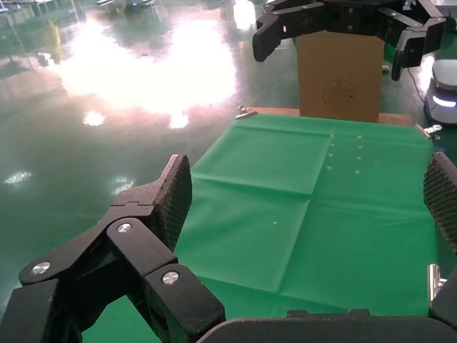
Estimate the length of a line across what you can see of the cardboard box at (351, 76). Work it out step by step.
Physical span ≈ 35.2 cm
Edges: (298, 73), (380, 79)
Span in the image = √((380 - 298)² + (79 - 73)²) = 82 px
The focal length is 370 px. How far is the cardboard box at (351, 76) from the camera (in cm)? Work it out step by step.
Depth = focal length · physical span / span in the image = 370 · 35.2 / 82 = 158.8 cm
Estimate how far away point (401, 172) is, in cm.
84.5
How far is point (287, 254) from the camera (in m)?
0.666
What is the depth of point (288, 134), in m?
1.004
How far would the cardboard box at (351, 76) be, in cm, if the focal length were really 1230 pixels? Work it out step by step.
Depth = focal length · physical span / span in the image = 1230 · 35.2 / 82 = 528.0 cm
